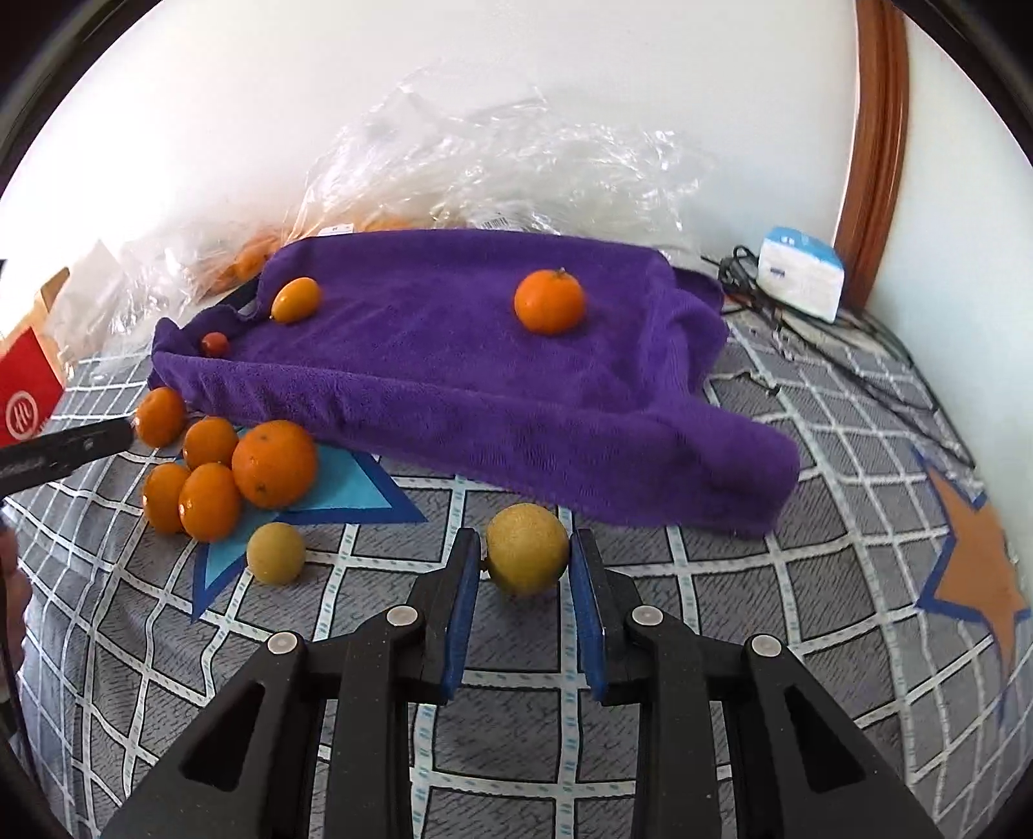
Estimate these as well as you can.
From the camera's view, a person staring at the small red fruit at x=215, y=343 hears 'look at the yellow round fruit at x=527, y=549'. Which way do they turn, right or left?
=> right
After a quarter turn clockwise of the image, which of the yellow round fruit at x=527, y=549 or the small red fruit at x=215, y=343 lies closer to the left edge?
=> the yellow round fruit
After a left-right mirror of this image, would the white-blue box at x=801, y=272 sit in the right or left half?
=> left
